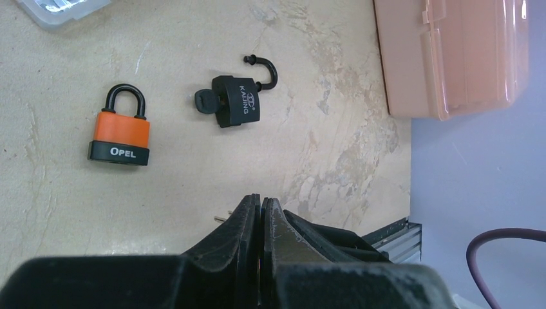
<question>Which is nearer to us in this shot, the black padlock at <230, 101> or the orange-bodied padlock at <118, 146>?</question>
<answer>The orange-bodied padlock</answer>
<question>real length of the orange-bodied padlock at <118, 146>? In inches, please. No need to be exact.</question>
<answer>About 3 in</answer>
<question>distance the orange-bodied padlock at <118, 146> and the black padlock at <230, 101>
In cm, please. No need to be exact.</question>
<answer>About 12 cm</answer>
